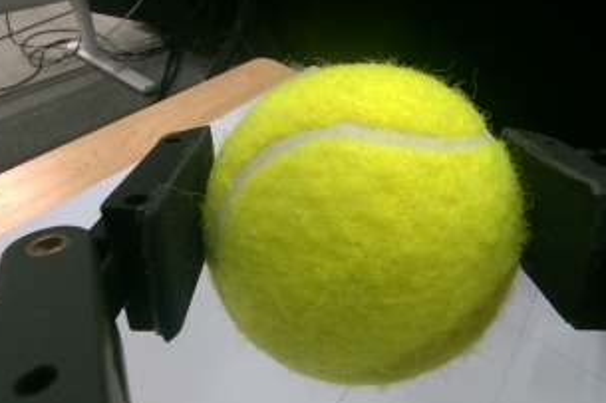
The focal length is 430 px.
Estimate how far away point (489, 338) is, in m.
0.351
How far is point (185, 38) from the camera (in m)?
2.000
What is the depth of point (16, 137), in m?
1.453
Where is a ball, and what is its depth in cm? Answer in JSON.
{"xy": [364, 221], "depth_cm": 7.5}
